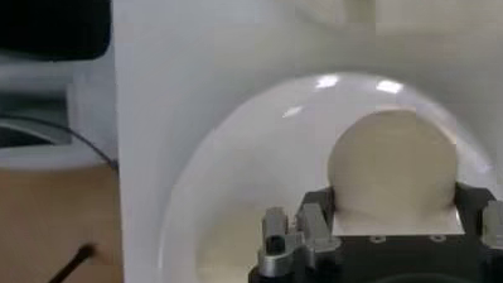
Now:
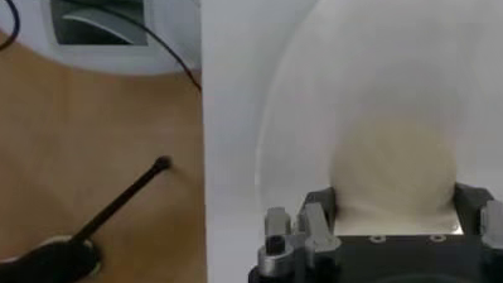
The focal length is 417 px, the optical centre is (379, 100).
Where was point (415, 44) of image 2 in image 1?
[263, 164]
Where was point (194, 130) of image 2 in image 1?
[119, 215]
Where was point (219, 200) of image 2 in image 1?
out of view
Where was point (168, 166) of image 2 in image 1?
[92, 253]
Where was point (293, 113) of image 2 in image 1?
[181, 218]
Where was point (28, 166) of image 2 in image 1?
out of view
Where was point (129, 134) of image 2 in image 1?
[50, 226]
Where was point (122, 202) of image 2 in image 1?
out of view
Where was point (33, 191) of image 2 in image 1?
out of view
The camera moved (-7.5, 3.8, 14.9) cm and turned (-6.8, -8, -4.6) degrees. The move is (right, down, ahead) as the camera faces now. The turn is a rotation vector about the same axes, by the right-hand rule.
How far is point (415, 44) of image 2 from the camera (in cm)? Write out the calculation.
Match in image 1: (263, 164)
Lens distortion: small
Corrected for the turn = (263, 164) rotated by (6.8, 8, 4.6) degrees = (322, 106)
Parallax in x = 322 − 415 = -93 px
Pixels from centre = 322 − 379 = -57 px
Depth = (focal length × move right − pixels from centre × move ahead) ÷ parallax = (417 × (-7.5) − (-57) × 14.9) ÷ (-93) = (-3127.5 − (-849.3)) ÷ (-93) = -2278.2 ÷ (-93) = 24.5 cm
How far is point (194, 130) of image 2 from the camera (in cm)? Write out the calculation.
Match in image 1: (119, 215)
Lens distortion: small
Corrected for the turn = (119, 215) rotated by (6.8, 8, 4.6) degrees = (193, 140)
Parallax in y = 140 − 130 = 10 px
Pixels from centre = 140 − 100 = 40 px
Depth = (focal length × move down − pixels from centre × move ahead) ÷ parallax = (417 × 3.8 − 40 × 14.9) ÷ 10 = (1584.6 − 596) ÷ 10 = 988.6 ÷ 10 = 98.9 cm
